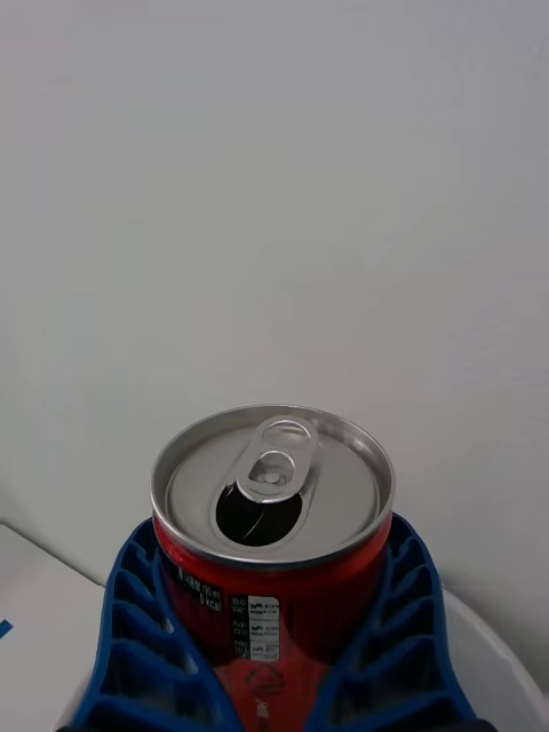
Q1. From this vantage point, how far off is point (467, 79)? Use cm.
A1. Approximately 14.2 centimetres

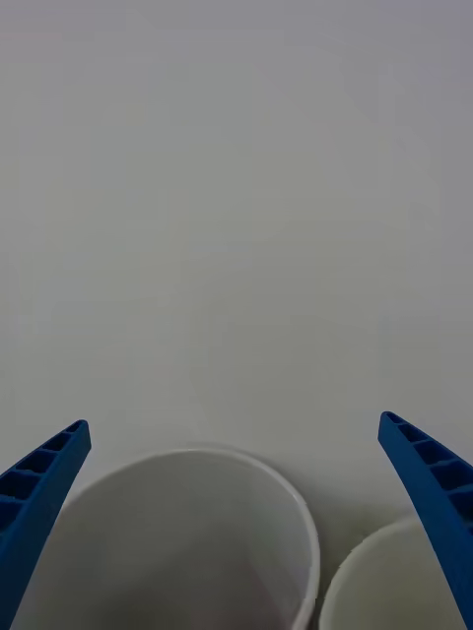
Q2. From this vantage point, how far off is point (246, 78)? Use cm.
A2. Approximately 30.1 centimetres

